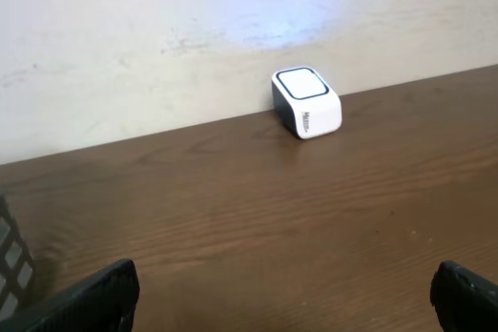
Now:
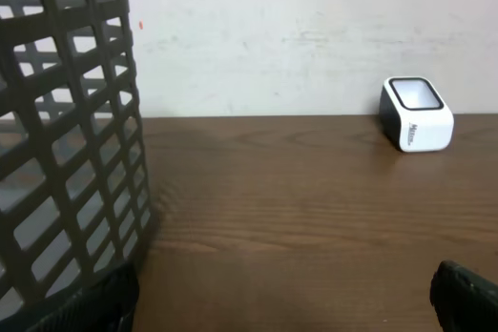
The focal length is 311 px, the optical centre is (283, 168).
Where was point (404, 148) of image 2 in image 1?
[303, 135]
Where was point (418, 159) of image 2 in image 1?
[317, 144]
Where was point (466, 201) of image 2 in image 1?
[362, 172]
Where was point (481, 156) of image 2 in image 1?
[370, 129]
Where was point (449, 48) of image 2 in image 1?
[324, 36]
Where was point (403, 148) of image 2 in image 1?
[301, 136]
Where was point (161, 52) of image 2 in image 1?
[23, 85]
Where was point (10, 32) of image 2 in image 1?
out of view
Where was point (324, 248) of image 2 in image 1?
[239, 251]
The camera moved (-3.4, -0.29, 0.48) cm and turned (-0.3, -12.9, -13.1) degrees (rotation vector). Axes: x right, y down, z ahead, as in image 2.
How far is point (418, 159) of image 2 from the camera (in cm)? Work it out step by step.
Match in image 1: (317, 144)
Lens distortion: small
With the camera's turn undone = (317, 144) rotated by (0.3, 12.9, 13.1) degrees = (395, 158)
Parallax in x = 395 - 418 = -23 px
Pixels from centre = 395 - 283 = 112 px
Depth = (focal length · move right - pixels from centre · move ahead) / parallax = (311 · (-3.4) - 112 · 0.48) / (-23) = (-1057.4 - 53.76) / (-23) = -1111.16 / (-23) = 48.3 cm
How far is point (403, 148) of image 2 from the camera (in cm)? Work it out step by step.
Match in image 1: (301, 136)
Lens distortion: small
With the camera's turn undone = (301, 136) rotated by (0.3, 12.9, 13.1) degrees = (380, 146)
Parallax in x = 380 - 403 = -23 px
Pixels from centre = 380 - 283 = 97 px
Depth = (focal length · move right - pixels from centre · move ahead) / parallax = (311 · (-3.4) - 97 · 0.48) / (-23) = (-1057.4 - 46.56) / (-23) = -1103.96 / (-23) = 48.0 cm
